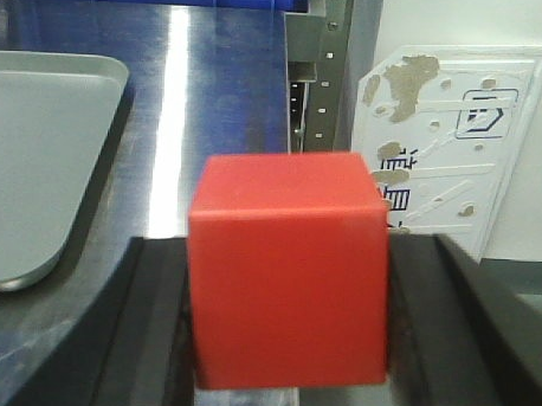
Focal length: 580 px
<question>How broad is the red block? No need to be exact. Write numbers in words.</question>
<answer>three centimetres</answer>
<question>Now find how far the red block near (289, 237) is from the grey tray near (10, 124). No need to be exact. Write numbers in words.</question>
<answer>forty-one centimetres</answer>
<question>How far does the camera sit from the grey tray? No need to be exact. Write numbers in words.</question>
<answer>forty-four centimetres</answer>
